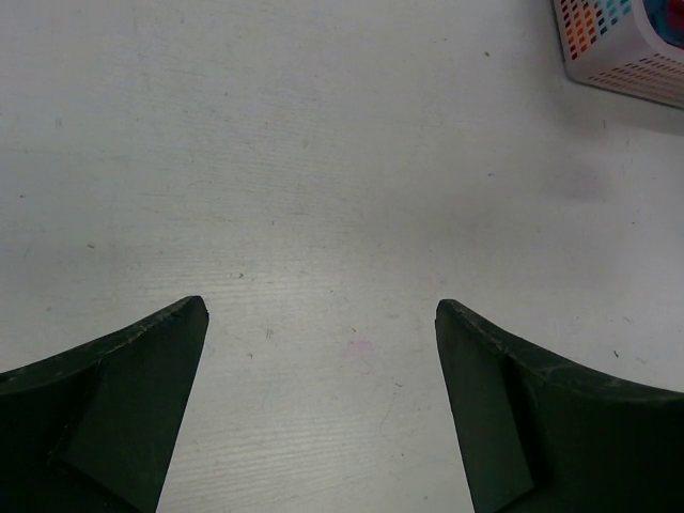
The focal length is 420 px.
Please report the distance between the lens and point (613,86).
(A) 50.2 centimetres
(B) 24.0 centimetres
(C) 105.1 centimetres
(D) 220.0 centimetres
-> (A)
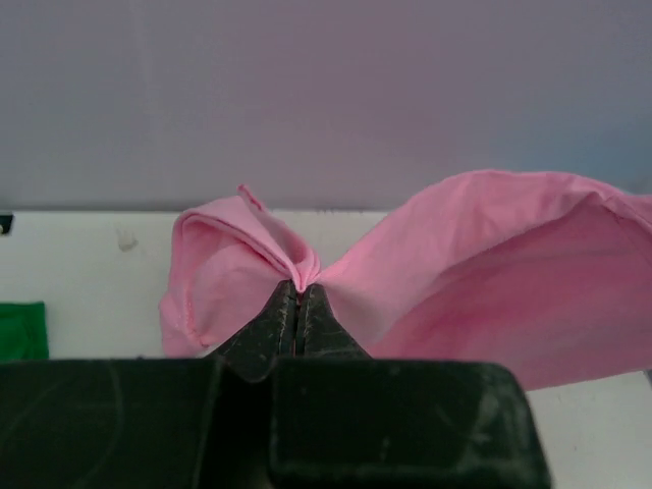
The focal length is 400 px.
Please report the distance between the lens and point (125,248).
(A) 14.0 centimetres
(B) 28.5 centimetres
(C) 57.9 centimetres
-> (C)
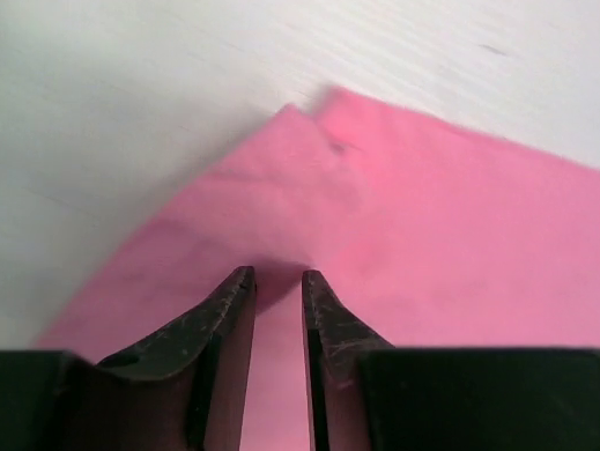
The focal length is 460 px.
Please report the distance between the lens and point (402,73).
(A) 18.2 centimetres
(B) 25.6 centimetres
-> (A)
